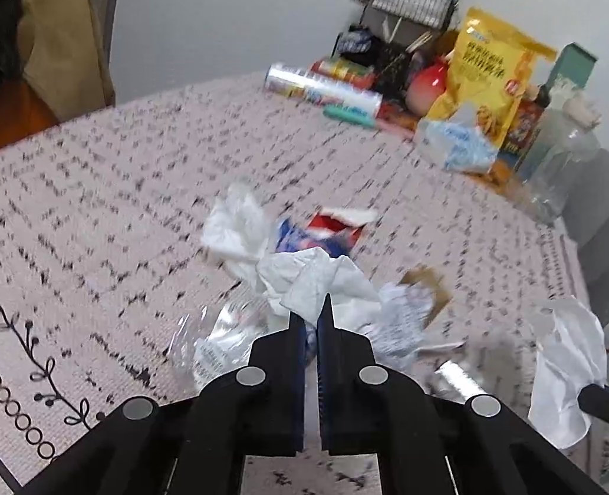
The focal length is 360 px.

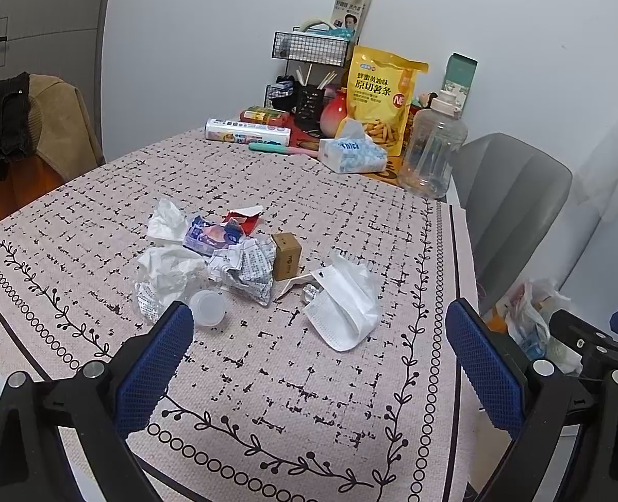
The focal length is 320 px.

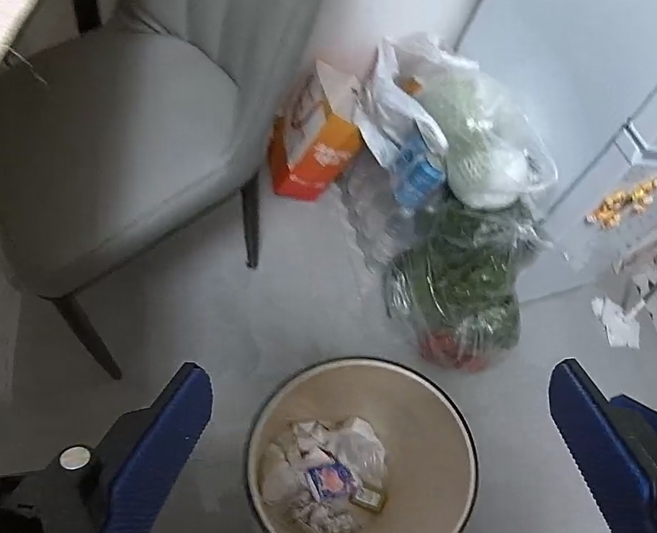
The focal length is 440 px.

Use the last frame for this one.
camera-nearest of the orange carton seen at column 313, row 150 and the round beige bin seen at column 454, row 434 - the round beige bin
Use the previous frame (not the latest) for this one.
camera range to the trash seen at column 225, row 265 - 29.0 cm
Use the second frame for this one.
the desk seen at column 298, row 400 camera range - 24.9 cm
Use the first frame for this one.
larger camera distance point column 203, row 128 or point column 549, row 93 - point column 549, row 93
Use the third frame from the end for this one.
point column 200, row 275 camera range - 25.9 cm
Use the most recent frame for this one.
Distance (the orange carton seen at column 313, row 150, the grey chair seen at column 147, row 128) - 45.9 cm
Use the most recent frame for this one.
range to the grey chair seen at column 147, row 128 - 52.9 cm
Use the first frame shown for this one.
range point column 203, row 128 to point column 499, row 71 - 58.4 cm
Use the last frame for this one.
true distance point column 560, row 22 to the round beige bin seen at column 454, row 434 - 71.5 cm
